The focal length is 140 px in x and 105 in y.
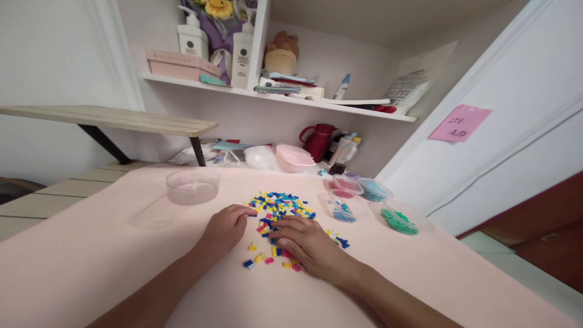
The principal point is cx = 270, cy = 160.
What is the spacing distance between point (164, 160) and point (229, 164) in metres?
0.235

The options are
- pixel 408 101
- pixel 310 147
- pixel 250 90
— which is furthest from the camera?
pixel 310 147

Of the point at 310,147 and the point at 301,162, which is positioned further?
the point at 310,147

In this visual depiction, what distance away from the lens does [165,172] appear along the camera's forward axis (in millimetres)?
378

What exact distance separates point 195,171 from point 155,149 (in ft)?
0.722

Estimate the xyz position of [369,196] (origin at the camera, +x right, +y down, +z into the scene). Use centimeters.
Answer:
(33.1, 15.9, 48.4)

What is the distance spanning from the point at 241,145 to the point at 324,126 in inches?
18.34

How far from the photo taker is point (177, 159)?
0.559 metres

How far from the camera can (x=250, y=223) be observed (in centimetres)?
32.0

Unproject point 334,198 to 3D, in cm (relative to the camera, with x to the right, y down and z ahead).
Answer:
(19.9, 15.5, 45.2)

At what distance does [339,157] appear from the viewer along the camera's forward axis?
724 millimetres

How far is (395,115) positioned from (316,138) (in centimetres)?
33.6

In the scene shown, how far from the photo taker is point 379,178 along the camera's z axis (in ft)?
1.892

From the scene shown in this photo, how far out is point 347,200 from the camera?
1.500 feet

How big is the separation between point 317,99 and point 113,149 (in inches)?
25.28

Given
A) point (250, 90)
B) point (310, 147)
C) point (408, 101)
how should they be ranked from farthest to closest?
point (310, 147) → point (408, 101) → point (250, 90)

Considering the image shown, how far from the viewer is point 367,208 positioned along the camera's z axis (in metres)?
0.434

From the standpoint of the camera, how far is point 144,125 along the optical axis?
28.0 cm

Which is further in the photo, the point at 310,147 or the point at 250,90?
the point at 310,147

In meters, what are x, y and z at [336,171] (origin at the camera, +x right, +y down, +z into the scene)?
(0.297, 0.061, 0.656)

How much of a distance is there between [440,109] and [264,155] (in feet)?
1.965

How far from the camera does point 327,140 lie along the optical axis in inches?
30.48
